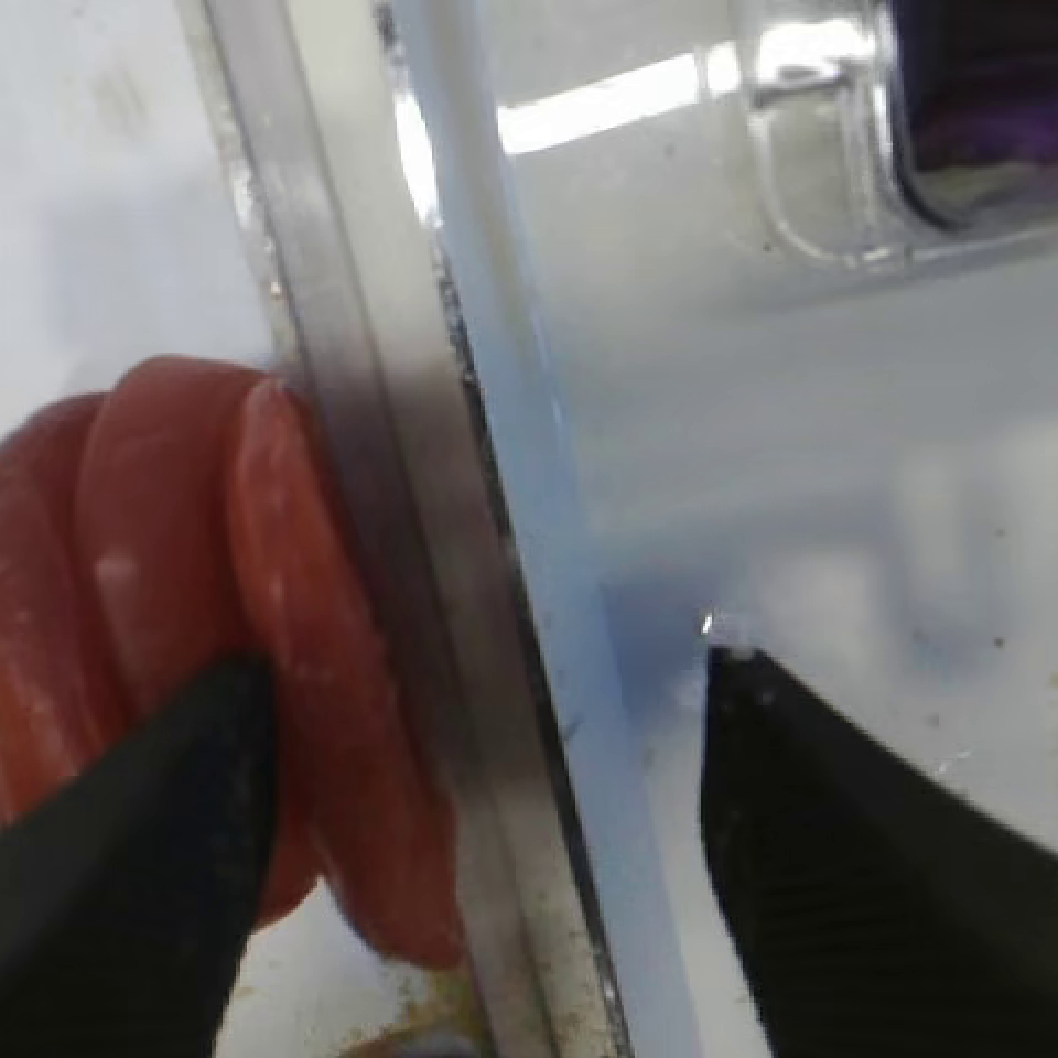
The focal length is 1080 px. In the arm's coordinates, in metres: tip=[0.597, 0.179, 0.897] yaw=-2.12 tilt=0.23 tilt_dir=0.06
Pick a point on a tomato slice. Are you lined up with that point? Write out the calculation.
Tomato slice: pixel (384, 825)
Going straight down, the gripper lands at: (534, 580)
Gap right in the picture ~ -0.014 m
Gap up in the picture ~ -0.016 m
Picture right, in the arm's axes = (cos(yaw), sin(yaw)) = (cos(-2.12), sin(-2.12)) = (-0.522, -0.853)
Picture up, in the arm's axes = (-sin(yaw), cos(yaw)) = (0.853, -0.522)
Move = gap right * picture right + gap up * picture up = -0.014 * (-0.522, -0.853) + (-0.016) * (0.853, -0.522) = (-0.006, 0.020) m
New position = tip + move = (0.597, 0.179) + (-0.006, 0.020) = (0.591, 0.199) m
Length of the move = sqrt((-0.006)**2 + 0.020**2) = 0.021 m
Lined up (within 0.02 m)? 0.021 >= 0.02, so no
